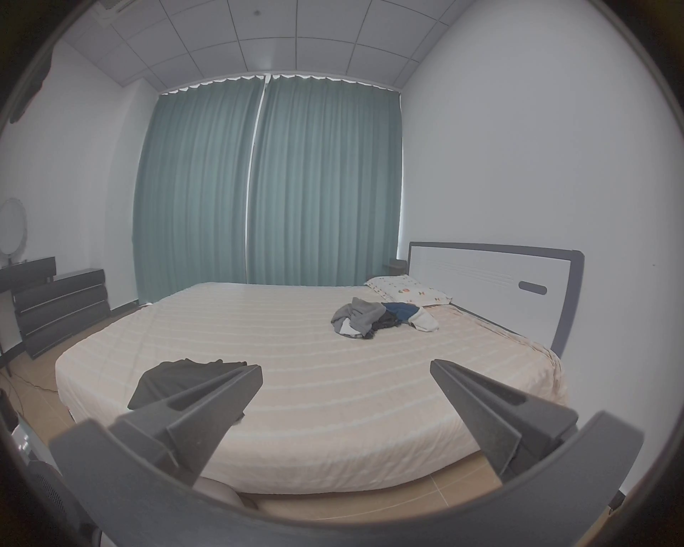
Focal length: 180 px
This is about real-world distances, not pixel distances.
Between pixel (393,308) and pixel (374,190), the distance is 1.52 m.
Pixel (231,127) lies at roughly 1.54 m from the camera.
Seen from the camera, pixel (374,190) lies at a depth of 1.95 m.
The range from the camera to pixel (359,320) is 0.75 m.
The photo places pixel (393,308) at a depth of 0.92 m.
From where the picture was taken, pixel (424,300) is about 1.16 m away.
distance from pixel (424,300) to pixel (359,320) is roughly 0.63 m
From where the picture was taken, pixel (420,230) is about 1.62 m away.
